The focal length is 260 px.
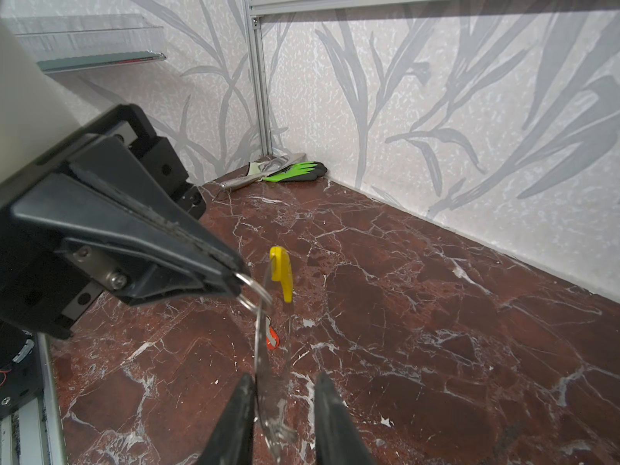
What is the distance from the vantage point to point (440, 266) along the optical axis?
0.52 m

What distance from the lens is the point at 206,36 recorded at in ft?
2.25

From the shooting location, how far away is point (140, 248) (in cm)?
8.4

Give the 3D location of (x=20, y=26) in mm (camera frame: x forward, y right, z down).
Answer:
(425, -530, -355)

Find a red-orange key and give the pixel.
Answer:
(272, 339)

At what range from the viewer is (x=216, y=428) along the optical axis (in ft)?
0.21

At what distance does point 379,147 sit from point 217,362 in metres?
0.57

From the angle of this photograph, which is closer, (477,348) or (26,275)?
(26,275)

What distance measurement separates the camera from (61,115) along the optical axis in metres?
0.10

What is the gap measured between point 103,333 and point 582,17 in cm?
82.9

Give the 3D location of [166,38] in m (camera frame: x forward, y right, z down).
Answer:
(0.620, -0.361, -0.454)

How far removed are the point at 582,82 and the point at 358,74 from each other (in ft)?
1.23

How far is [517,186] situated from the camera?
20.65 inches

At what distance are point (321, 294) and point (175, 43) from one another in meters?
0.69

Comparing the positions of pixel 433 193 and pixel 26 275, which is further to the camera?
pixel 433 193

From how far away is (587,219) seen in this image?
0.48 metres

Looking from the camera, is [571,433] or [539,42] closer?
[571,433]

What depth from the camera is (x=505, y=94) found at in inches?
18.90

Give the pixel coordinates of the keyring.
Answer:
(257, 286)
